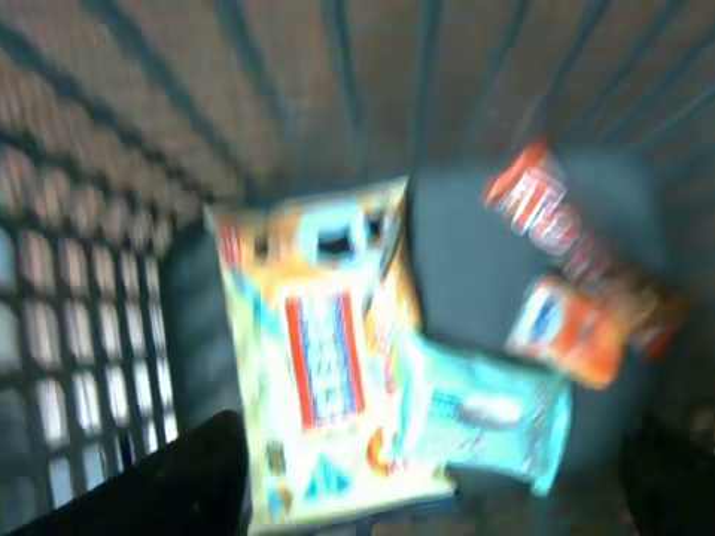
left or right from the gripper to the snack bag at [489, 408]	Right.
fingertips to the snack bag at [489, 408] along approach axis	0.176m.
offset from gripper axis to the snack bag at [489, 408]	Right 0.039m, then down 0.152m.
